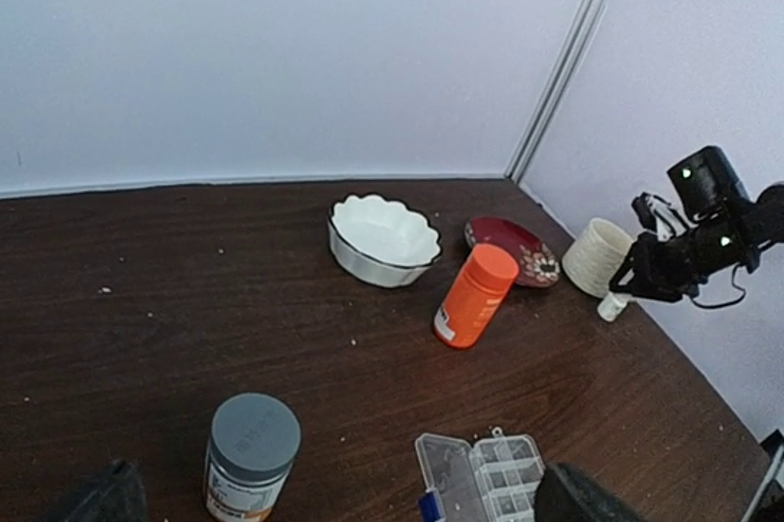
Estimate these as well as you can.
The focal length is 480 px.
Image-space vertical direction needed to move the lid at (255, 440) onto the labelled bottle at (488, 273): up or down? Up.
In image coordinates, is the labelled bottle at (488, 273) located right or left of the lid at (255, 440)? Right.
